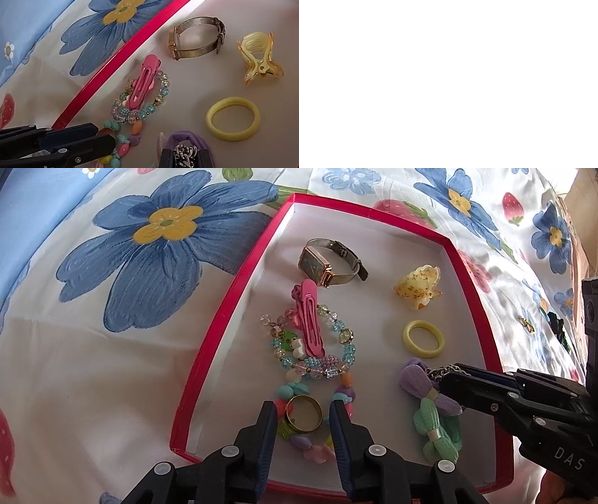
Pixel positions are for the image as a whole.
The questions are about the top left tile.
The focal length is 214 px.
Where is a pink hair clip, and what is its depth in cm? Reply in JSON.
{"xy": [141, 80], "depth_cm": 20.5}
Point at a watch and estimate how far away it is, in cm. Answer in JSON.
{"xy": [197, 35], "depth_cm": 22.4}
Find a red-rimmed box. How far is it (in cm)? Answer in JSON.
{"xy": [141, 35], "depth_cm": 24.1}
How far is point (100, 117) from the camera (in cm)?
21.1
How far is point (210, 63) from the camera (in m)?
0.192
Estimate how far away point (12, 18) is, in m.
0.390
